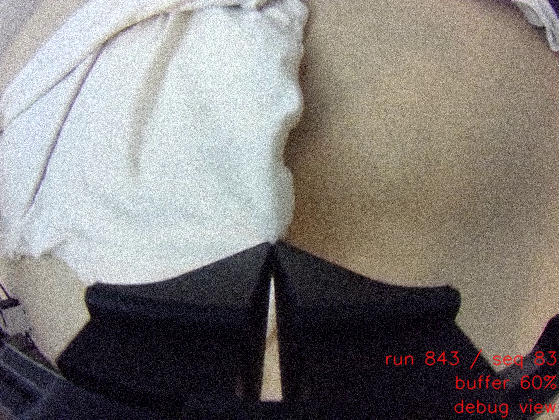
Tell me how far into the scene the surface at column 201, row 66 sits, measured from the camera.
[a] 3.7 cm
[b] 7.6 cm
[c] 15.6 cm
c
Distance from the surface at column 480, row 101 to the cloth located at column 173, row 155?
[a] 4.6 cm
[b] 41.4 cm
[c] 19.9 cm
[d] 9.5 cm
c
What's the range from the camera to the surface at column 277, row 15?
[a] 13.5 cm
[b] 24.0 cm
a
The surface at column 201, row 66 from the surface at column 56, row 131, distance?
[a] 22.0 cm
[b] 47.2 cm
a
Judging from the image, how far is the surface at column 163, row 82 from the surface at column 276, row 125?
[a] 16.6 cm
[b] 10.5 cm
b
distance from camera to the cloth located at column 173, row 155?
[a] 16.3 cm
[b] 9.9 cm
a
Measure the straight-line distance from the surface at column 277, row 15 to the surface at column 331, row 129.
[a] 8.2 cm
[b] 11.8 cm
a
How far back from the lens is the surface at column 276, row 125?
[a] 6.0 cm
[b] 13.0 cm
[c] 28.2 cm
b
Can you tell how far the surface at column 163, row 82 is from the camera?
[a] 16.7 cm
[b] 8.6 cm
a
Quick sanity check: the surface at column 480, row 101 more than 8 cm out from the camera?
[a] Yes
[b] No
a
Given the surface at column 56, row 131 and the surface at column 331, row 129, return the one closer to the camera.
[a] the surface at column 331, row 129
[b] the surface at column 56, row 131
a
